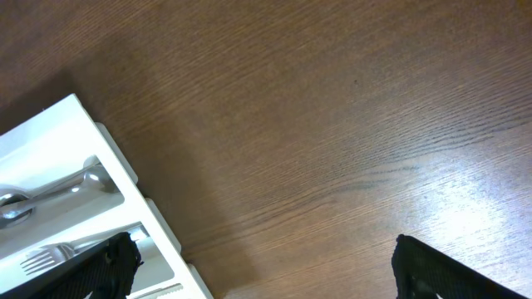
The scene depth at the spoon is 34.5 cm.
Laterally, the spoon lies away from the gripper tips by 21.6 cm left.
